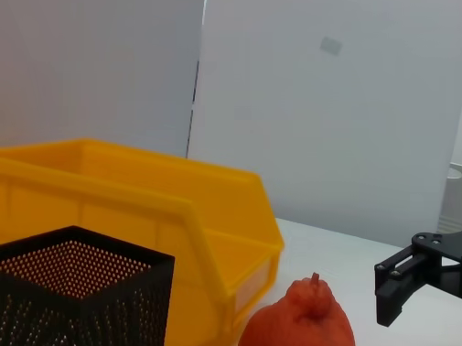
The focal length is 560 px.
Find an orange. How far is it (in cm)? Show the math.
Location: (298, 343)
Endpoints: (246, 328), (351, 328)
Apparent size = 351 − 246 = 105 px
Actual size ≈ 7.3 cm
Distance = focal length × actual size / apparent size = 560 × 7.3 / 105 = 38.9 cm
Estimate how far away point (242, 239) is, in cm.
51.1
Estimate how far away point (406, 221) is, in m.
0.855
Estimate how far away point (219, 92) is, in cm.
86.3
